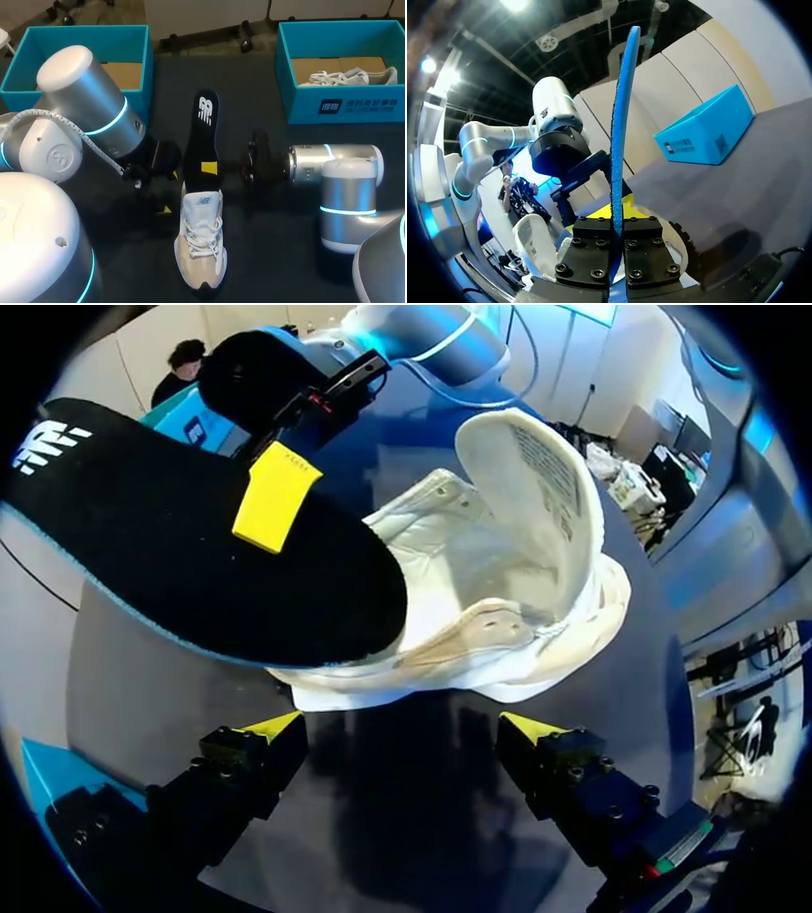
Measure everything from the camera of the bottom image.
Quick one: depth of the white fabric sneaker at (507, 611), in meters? About 0.098 m.
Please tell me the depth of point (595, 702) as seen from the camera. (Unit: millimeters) Close to 183 mm.
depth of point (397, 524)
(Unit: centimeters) 14.1 cm.
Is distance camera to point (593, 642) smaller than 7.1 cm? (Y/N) N
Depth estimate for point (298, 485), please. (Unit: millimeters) Estimated at 90 mm.
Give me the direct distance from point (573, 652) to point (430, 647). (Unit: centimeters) Somewhere around 10.9 cm.
